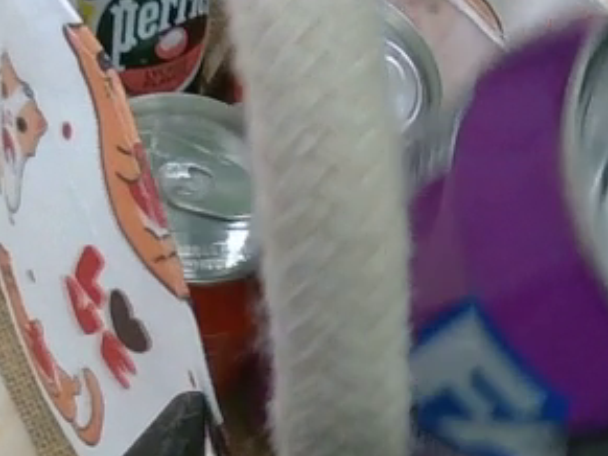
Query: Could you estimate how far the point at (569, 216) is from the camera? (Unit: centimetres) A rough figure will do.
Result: 9 centimetres
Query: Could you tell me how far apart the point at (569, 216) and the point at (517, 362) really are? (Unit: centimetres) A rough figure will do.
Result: 2 centimetres
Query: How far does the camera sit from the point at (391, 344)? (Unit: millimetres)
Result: 76 millimetres
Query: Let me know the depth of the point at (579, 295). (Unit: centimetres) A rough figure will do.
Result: 9 centimetres
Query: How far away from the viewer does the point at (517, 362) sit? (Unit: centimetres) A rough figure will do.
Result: 10 centimetres
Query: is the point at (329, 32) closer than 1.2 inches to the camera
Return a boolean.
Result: false
